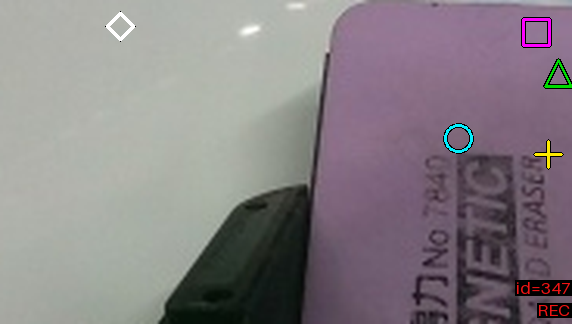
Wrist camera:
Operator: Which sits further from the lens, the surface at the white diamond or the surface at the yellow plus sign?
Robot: the surface at the white diamond
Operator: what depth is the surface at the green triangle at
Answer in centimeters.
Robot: 9.6 cm
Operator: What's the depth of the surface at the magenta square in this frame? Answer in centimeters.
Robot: 10.0 cm
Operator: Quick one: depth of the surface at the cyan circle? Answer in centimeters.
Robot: 9.2 cm
